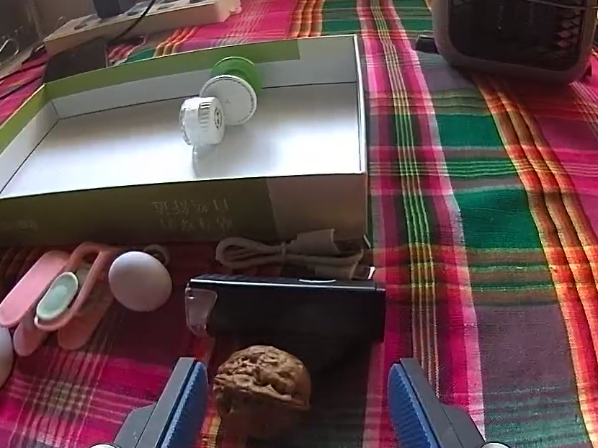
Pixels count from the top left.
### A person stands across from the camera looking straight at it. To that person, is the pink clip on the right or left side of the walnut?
Right

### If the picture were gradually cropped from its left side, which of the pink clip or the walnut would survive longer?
The walnut

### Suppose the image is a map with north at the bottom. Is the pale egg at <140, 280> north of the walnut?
No

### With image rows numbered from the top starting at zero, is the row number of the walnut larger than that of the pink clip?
Yes

